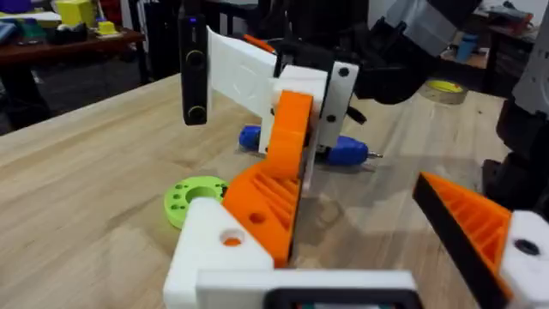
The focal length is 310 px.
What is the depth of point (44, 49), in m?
1.198
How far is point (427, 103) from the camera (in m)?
0.743
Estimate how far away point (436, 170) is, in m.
0.511
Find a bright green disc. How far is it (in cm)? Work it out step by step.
Pixel: (202, 185)
Edge pixels: (166, 213), (219, 178)
Span in the image = √((219 − 166)² + (213 − 178)²) = 64 px
Actual span ≈ 8.3 cm
Depth = focal length × actual span ÷ span in the image = 310 × 8.3 ÷ 64 = 40.2 cm
